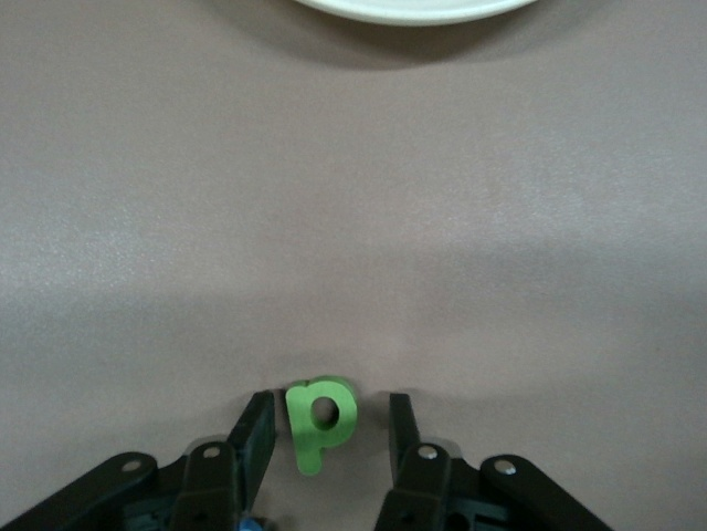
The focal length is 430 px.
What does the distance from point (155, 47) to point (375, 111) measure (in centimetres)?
8.4

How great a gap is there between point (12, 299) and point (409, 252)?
14.5 centimetres

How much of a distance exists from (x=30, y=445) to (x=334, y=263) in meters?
0.13

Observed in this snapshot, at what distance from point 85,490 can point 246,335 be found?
0.07 metres

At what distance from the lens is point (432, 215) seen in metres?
0.16

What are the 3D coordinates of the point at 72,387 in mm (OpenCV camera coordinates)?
(-104, 43, 155)

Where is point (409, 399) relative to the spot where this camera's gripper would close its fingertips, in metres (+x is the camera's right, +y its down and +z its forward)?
(0.029, -0.016, -0.011)

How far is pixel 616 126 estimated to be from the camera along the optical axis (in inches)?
6.38

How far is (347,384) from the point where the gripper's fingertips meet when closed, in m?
0.02

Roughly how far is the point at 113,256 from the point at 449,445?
142mm

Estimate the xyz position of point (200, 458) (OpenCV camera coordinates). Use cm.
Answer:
(-4.2, 5.0, 11.3)

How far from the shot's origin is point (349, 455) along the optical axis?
0.16 metres

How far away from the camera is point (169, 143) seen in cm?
15.6

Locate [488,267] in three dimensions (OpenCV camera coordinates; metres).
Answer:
(0.049, -0.001, 0.161)

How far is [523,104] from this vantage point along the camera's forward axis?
16.0 centimetres

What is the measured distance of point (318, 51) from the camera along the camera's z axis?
158 millimetres

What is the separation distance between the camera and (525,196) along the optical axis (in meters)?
0.16

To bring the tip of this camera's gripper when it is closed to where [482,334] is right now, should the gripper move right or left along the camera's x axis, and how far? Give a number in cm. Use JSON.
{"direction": "right", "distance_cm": 5.7}

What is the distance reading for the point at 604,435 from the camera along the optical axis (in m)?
0.16

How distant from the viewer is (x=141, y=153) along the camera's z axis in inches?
6.12

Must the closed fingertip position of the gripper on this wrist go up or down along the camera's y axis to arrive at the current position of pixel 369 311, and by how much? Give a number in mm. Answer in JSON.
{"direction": "up", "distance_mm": 47}

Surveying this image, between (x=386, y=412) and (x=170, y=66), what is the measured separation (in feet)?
0.49
